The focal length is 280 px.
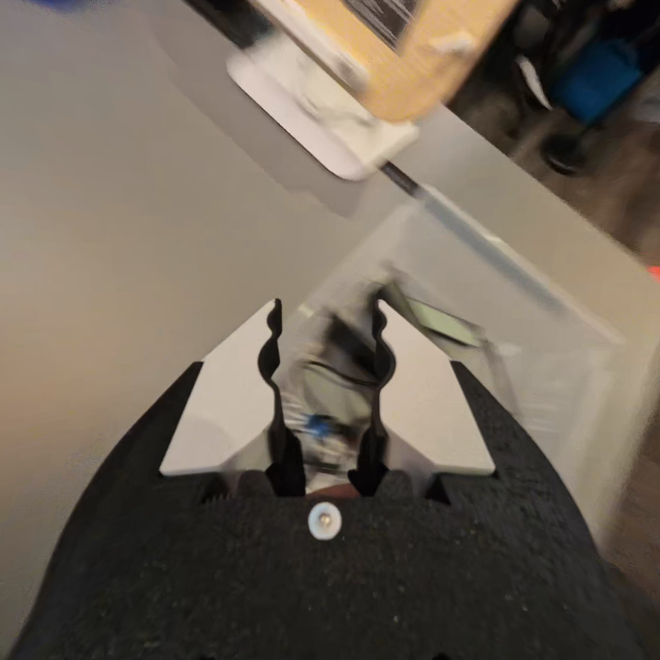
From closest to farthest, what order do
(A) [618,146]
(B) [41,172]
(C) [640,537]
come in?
1. (B) [41,172]
2. (C) [640,537]
3. (A) [618,146]

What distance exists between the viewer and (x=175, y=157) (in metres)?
0.331

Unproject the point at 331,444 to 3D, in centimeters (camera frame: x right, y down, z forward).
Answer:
(0.2, 11.3, 27.2)

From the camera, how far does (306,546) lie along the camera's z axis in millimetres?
46

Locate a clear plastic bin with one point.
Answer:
[557, 393]

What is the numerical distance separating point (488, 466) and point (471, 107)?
76.70 inches

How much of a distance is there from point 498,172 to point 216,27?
0.454 metres

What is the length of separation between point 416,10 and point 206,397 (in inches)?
11.86

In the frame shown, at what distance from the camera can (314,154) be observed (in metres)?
0.359

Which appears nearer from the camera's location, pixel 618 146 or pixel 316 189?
pixel 316 189

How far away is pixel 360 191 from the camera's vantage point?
1.187 feet

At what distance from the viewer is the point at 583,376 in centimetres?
33.5

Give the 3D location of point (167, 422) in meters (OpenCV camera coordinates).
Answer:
(-0.042, 0.024, 0.072)

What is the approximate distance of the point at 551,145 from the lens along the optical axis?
1.418 meters

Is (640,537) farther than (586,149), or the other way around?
(586,149)

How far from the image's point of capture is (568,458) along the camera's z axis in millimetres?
302

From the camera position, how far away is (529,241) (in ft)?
1.255

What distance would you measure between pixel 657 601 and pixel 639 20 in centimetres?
225.7
